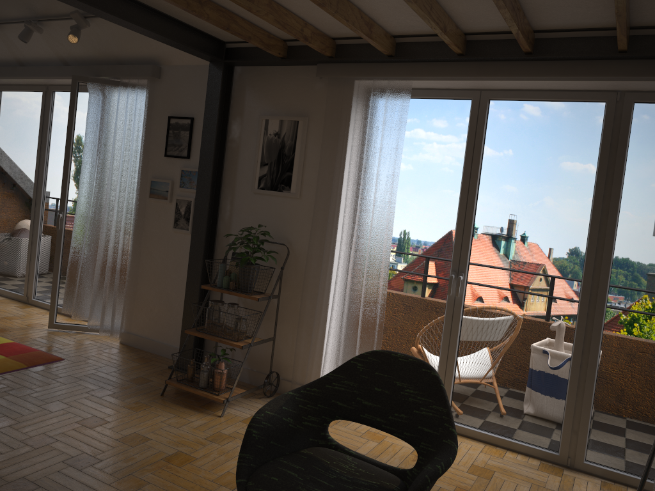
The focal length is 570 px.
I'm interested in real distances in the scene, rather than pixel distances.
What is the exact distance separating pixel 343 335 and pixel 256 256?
0.80 m

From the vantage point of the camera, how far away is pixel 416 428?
2.14m

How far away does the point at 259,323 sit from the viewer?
379cm

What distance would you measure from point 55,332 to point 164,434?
2.26 metres

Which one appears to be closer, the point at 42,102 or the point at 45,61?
the point at 45,61

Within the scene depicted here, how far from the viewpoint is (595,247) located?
334 cm

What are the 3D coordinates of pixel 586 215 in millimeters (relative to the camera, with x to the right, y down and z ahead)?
(1542, -38, 3377)

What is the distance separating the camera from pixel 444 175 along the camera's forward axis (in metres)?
3.79

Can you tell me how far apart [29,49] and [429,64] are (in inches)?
154

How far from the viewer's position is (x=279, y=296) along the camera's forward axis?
3.97 metres

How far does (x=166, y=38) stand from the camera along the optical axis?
3.69 m

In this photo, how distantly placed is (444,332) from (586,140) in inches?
58.6

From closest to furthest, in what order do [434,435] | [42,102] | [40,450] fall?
[434,435]
[40,450]
[42,102]

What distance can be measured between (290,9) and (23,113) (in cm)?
404

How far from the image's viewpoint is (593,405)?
3.34 m

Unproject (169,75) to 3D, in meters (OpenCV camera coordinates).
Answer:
(-1.30, -1.20, 4.67)

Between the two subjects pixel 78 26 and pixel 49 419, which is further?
pixel 78 26

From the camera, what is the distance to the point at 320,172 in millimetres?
3923

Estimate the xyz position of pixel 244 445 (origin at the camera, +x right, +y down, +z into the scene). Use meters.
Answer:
(-0.31, 0.82, 2.08)

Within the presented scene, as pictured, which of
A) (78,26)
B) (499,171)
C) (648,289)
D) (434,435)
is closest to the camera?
(434,435)

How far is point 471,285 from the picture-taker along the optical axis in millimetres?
3694

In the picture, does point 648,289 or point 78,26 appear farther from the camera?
point 78,26

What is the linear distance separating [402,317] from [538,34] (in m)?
1.98
